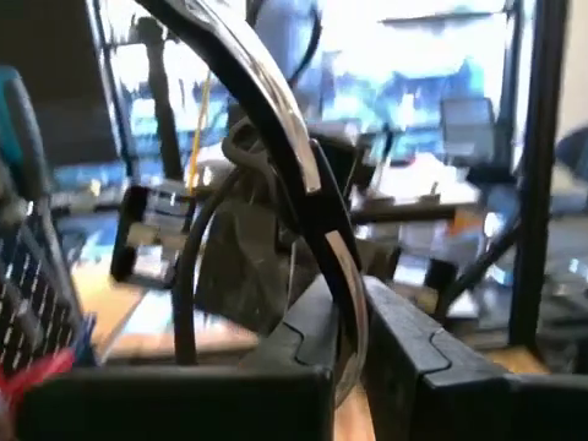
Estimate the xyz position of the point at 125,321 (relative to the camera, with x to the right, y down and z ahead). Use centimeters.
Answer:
(-39.3, 23.6, 92.7)

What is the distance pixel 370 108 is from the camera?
313.4cm

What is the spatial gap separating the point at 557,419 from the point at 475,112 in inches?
120.18

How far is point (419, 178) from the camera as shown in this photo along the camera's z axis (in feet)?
3.58

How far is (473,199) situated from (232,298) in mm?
832

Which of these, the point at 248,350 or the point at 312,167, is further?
the point at 248,350

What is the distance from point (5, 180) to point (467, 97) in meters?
2.90

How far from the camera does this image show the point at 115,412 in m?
0.04

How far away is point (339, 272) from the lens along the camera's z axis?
8.3 centimetres

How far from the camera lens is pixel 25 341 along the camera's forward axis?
33.9 cm

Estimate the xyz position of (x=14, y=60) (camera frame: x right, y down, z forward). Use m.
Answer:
(-2.065, -1.180, 2.944)

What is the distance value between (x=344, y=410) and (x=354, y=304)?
56.4 cm

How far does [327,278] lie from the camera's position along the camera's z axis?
84 mm

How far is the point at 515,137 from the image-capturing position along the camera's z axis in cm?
288.0

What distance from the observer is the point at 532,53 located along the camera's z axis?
548 mm

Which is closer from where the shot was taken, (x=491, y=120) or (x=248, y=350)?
(x=248, y=350)

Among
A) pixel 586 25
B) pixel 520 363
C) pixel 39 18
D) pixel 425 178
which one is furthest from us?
pixel 39 18
